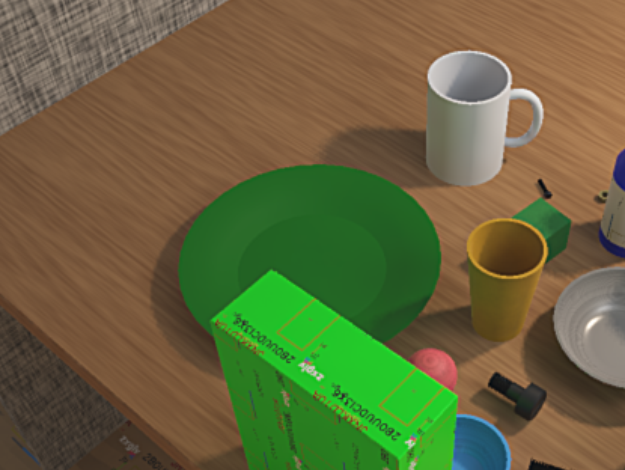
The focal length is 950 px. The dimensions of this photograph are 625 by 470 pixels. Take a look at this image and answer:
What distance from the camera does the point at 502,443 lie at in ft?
2.463

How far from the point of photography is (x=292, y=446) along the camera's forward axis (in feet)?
2.216

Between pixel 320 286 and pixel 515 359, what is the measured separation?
0.200 m

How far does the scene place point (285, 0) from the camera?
1.235 meters

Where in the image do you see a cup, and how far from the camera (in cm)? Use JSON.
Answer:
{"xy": [503, 294], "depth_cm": 79.2}

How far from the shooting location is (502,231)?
0.824m

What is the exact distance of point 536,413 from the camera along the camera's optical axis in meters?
0.797

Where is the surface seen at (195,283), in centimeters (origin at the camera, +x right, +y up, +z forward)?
(-11.0, -4.6, 90.6)

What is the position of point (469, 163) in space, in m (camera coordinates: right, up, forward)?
(0.161, 0.074, 0.969)

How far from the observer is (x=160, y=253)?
3.149ft

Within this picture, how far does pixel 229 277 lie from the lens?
0.924m

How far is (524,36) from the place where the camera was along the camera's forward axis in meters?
1.157
